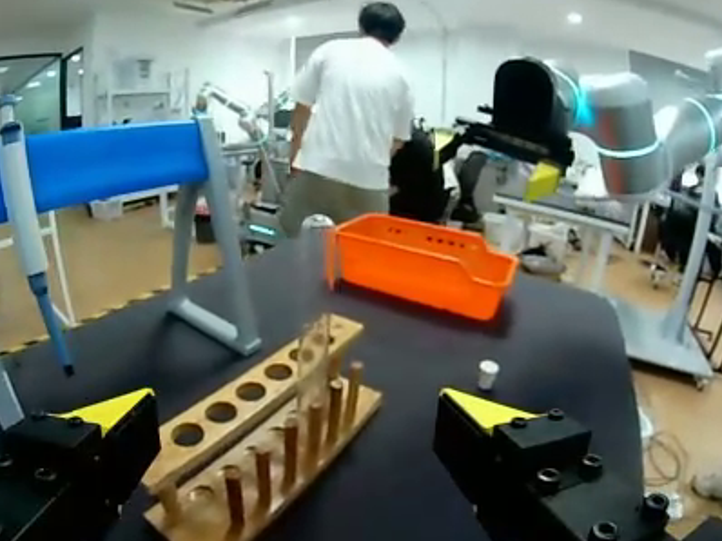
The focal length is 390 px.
Assess if the spot at (528, 64) is at a larger distance from the camera than the spot at (84, 238).
A) No
B) Yes
A
Is the spot at (467, 314) more remote from the camera than the spot at (550, 131)?
A) Yes
B) No
A
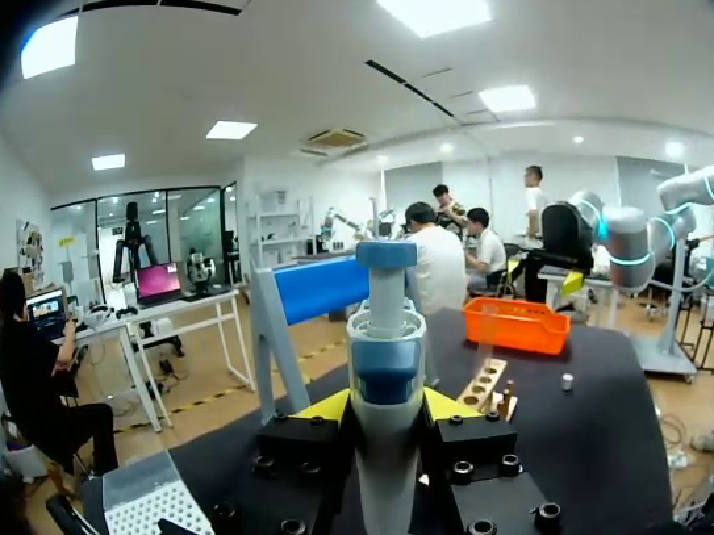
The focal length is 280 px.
Assess if the spot at (228, 167) is at a larger distance from the camera than the spot at (412, 279).
A) No
B) Yes
B
Is the spot at (405, 359) more remote from the camera than the spot at (239, 95)?
A) Yes
B) No
B
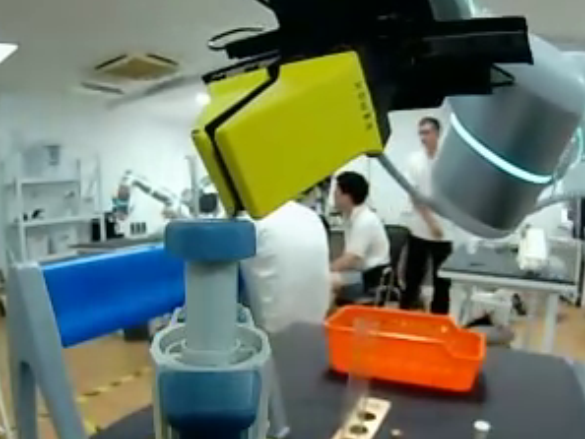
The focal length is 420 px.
Assess if the spot at (18, 256) is at a larger distance from the camera than the spot at (493, 296).
A) Yes
B) No
A
Is the spot at (79, 67) more remote from the camera than the spot at (400, 154)?
A) No
B) Yes
A
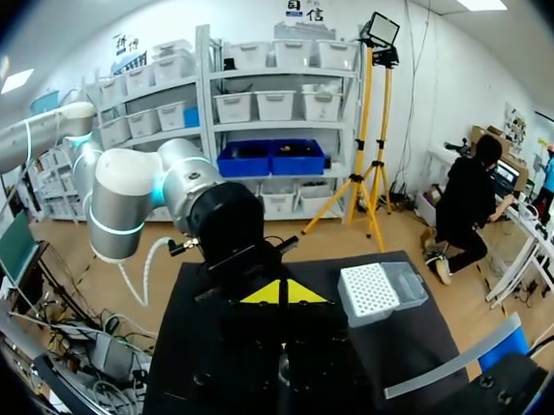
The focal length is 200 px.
Assess if the spot at (277, 67) is at a larger distance from the camera than the spot at (191, 264).
A) No
B) Yes
B
Is the spot at (145, 80) more remote from the camera than the spot at (269, 245)?
A) No
B) Yes
B
